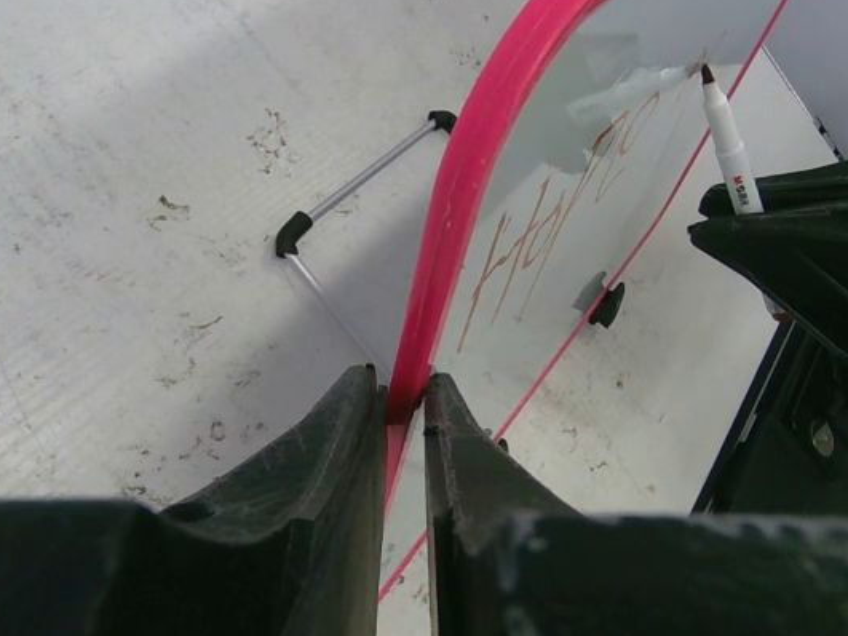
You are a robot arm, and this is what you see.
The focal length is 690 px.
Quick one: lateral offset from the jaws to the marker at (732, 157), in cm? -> Estimate: 11.8 centimeters right.
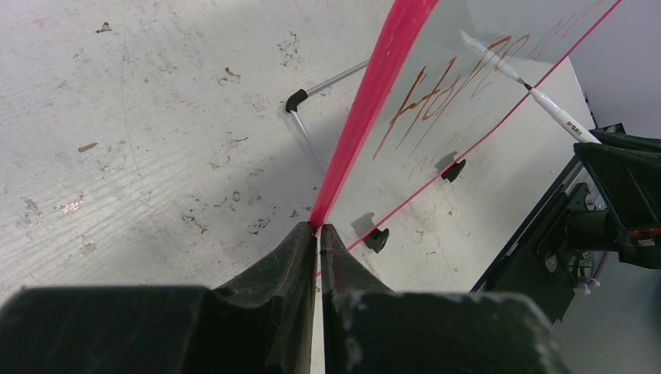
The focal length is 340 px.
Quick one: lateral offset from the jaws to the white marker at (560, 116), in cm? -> Estimate: 19.9 centimeters right.
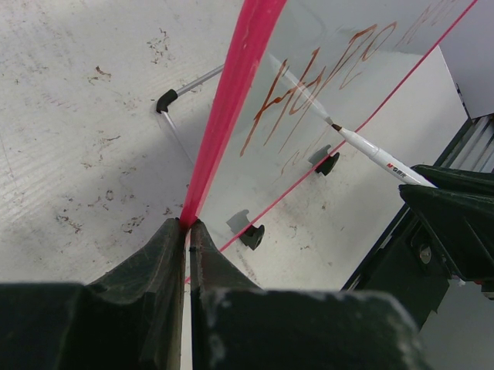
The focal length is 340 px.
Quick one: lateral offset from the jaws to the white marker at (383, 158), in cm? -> Estimate: 13.3 centimeters right.
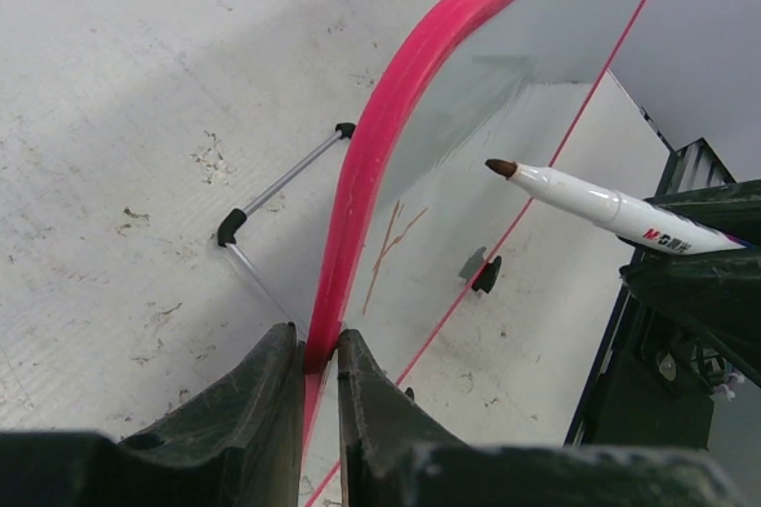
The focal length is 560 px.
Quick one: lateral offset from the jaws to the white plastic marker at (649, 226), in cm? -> Estimate: 8.3 centimeters right.
